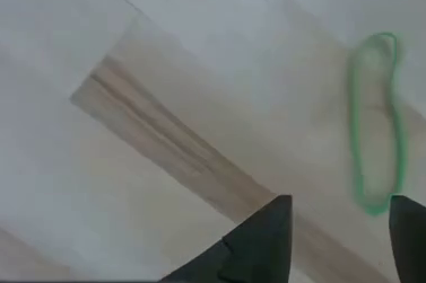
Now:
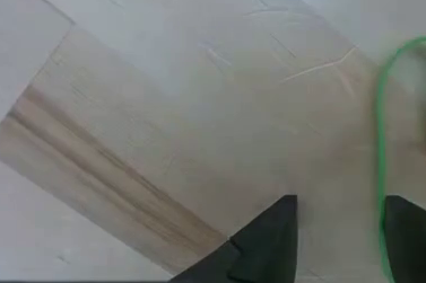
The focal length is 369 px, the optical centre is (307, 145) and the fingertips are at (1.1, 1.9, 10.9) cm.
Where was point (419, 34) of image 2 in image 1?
[379, 30]
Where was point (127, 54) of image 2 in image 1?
[177, 37]
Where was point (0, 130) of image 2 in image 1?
[83, 86]
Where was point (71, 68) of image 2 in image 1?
[138, 45]
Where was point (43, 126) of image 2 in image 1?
[115, 86]
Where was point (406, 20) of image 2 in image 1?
[370, 21]
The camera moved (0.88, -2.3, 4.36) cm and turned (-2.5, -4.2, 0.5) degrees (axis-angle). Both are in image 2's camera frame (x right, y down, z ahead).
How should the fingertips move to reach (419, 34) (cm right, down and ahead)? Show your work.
Match in image 1: (379, 30)
Lens distortion: small
Without the rotation = (379, 30) rotated by (2.5, 4.2, -0.5) degrees = (408, 9)
Shift in y = 9 - 34 = -25 px
Pixels from centre = 9 - 145 = -136 px
Depth = (focal length · move down - pixels from centre · move ahead) / shift = (369 · (-2.3) - (-136) · 4.36) / (-25) = (-848.7 - (-592.96)) / (-25) = -255.74 / (-25) = 10.2 cm
Right of the camera = (x - centre x) · depth / focal length = (419 - 307) · 10.2 / 369 = 3.1 cm
Down from the camera = (y - centre y) · depth / focal length = (34 - 145) · 10.2 / 369 = -3.1 cm
Offset = (right, down, depth) - fingertips = (3.1, -3.1, 10.2) - (1.1, 1.9, 10.9) = (2.0, -5.0, -0.7) cm
Is that point where the fingertips would close? no
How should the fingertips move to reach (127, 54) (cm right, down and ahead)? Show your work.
Match in image 1: (177, 37)
Lens distortion: small
Without the rotation = (177, 37) rotated by (2.5, 4.2, -0.5) degrees = (204, 23)
Shift in x = 204 - 127 = 77 px
Pixels from centre = 204 - 307 = -103 px
Depth = (focal length · move right - pixels from centre · move ahead) / shift = (369 · 0.88 - (-103) · 4.36) / 77 = (324.72 - (-449.08)) / 77 = 773.8 / 77 = 10.0 cm
Right of the camera = (x - centre x) · depth / focal length = (127 - 307) · 10.0 / 369 = -4.9 cm
Down from the camera = (y - centre y) · depth / focal length = (54 - 145) · 10.0 / 369 = -2.5 cm
Offset = (right, down, depth) - fingertips = (-4.9, -2.5, 10.0) - (1.1, 1.9, 10.9) = (-6.0, -4.4, -0.9) cm
Is that point where the fingertips would close? no
